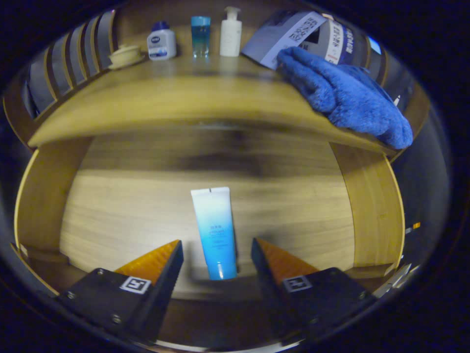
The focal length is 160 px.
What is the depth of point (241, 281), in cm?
15.6
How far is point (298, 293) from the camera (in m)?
0.054
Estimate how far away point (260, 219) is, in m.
0.195
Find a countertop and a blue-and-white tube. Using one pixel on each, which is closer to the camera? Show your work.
Countertop: at (157, 97), depth ≈ 13.1 cm
Blue-and-white tube: at (213, 231), depth ≈ 16.1 cm
Depths: 13.1 < 16.1
Closer to the camera: countertop
